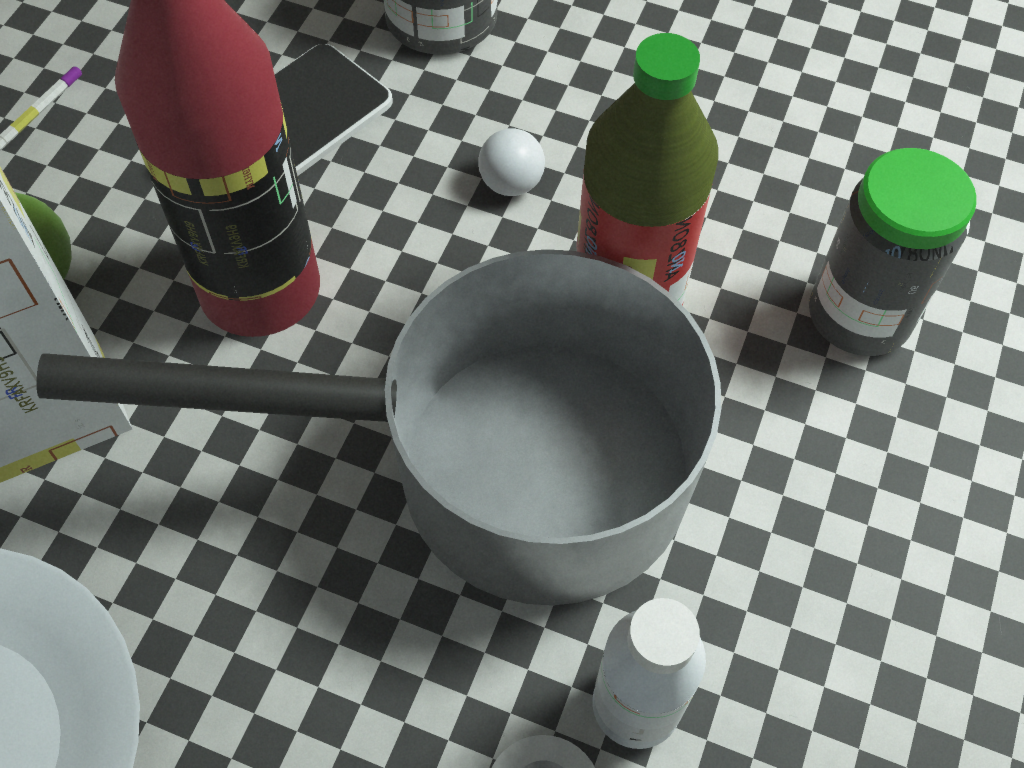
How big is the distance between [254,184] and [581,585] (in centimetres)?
26.7

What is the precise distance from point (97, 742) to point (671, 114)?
0.42 metres

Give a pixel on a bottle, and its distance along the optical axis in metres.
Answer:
(648, 673), 0.528 metres

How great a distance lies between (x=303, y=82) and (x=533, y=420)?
0.987ft

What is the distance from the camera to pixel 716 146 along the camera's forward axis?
61.3 centimetres

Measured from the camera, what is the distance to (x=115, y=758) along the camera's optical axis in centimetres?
58.9

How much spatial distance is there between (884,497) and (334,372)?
328mm

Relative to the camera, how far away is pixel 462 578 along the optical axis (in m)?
0.66

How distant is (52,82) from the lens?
83.1 cm

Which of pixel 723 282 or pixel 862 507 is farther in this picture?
pixel 723 282

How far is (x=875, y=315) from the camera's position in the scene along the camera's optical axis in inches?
26.97

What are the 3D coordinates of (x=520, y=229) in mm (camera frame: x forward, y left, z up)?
(774, -5, 99)

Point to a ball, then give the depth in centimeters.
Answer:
(511, 162), 75.2 centimeters

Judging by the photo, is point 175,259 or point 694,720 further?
point 175,259

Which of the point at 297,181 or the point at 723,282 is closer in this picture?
the point at 297,181

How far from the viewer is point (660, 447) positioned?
0.69 meters

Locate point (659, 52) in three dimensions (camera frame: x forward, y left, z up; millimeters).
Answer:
(561, -69, 154)

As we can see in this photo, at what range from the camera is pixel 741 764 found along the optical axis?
61.0 cm

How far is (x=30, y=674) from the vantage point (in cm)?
62.5
